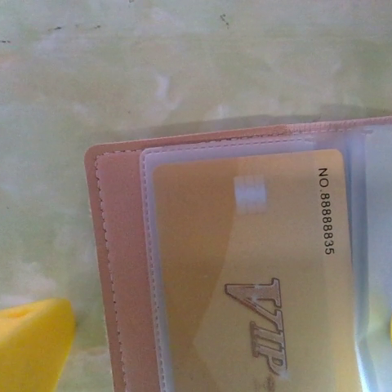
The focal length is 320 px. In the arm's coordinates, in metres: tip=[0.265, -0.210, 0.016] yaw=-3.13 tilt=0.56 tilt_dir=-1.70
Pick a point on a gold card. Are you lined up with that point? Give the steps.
Gold card: pixel (244, 270)
Where the gripper would land: (231, 296)
Gap right in the image ≈ 0.003 m
Gap up in the image ≈ 0.008 m
Image right, in the arm's axes = (cos(yaw), sin(yaw)) = (cos(-3.13), sin(-3.13)) = (-1.000, -0.012)
Image up, in the arm's axes = (-sin(yaw), cos(yaw)) = (0.012, -1.000)
Move = gap right × image right + gap up × image up = 0.003 × (-1.000, -0.012) + 0.008 × (0.012, -1.000) = (-0.003, -0.008) m
Goal = tip + move = (0.265, -0.210) + (-0.003, -0.008) = (0.262, -0.218) m
Length of the move = √((-0.003)² + (-0.008)²) = 0.009 m
Lined up (within 0.02 m)? 0.009 < 0.02, so yes
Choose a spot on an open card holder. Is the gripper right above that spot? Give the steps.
Open card holder: pixel (118, 270)
Where the gripper would land: (231, 296)
Gap right in the image ≈ -0.033 m
Gap up in the image ≈ 0.006 m
Image right, in the arm's axes = (cos(yaw), sin(yaw)) = (cos(-3.13), sin(-3.13)) = (-1.000, -0.012)
Image up, in the arm's axes = (-sin(yaw), cos(yaw)) = (0.012, -1.000)
Move = gap right × image right + gap up × image up = -0.033 × (-1.000, -0.012) + 0.006 × (0.012, -1.000) = (0.033, -0.006) m
Goal = tip + move = (0.265, -0.210) + (0.033, -0.006) = (0.298, -0.216) m
Length of the move = √(0.033² + (-0.006)²) = 0.034 m
Lined up (within 0.02 m)? 0.034 ≥ 0.02, so no
